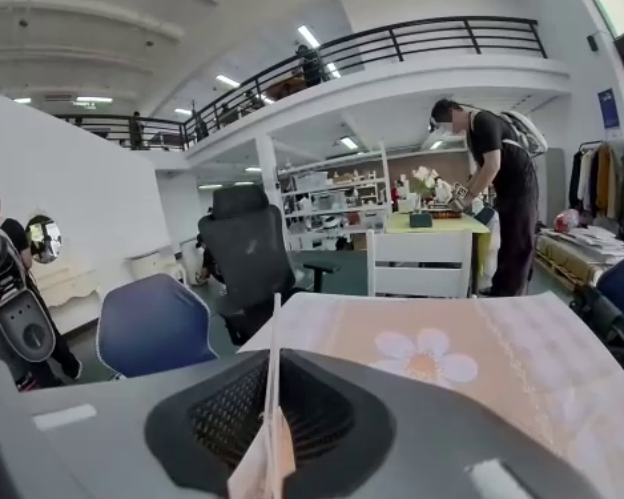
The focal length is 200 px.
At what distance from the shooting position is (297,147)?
5.178 meters

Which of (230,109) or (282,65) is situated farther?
(230,109)

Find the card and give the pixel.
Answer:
(260,482)

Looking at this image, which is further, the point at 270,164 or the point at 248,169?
the point at 248,169

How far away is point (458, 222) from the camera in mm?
1246

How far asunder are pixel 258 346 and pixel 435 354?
0.323 metres

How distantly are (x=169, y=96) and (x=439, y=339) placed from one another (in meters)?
7.477

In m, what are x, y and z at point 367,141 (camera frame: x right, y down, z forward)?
(1.710, -3.147, 5.479)

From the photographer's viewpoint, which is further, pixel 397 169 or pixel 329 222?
pixel 397 169

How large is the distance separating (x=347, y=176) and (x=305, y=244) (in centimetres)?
167.7

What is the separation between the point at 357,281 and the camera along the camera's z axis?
260.6 centimetres

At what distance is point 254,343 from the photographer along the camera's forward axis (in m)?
0.372

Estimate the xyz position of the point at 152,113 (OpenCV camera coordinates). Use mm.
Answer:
(-5162, -4673, 4610)

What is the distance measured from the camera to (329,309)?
48.0cm

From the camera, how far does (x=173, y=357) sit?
623 millimetres

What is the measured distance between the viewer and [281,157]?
19.491ft

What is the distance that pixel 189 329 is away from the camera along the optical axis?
685 mm

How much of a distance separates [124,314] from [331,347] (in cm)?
75.0
